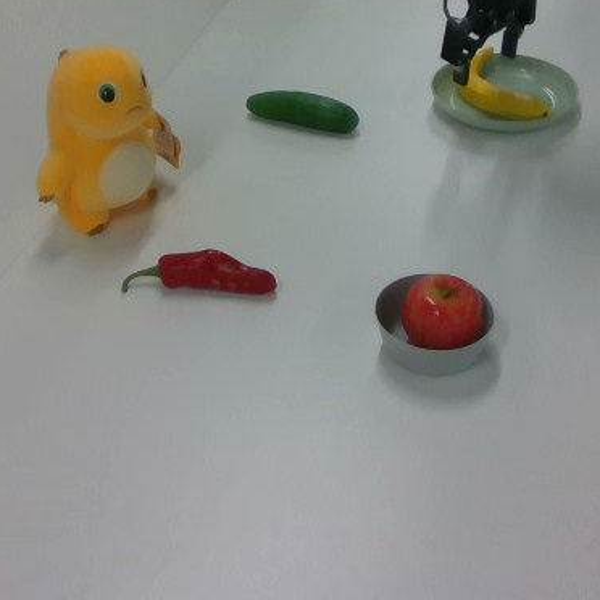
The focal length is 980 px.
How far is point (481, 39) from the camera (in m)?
1.279
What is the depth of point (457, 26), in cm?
125.7
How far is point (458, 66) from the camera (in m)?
1.313
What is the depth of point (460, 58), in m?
1.280
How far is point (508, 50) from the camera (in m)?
1.360
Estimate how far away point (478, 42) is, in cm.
128.2
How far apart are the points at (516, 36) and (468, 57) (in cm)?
9.7
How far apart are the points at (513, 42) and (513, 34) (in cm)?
1.2
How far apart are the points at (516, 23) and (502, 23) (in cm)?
2.5
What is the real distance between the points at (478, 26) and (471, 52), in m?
0.036
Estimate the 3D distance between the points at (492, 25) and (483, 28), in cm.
1.3
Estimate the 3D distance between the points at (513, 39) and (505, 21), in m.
0.051
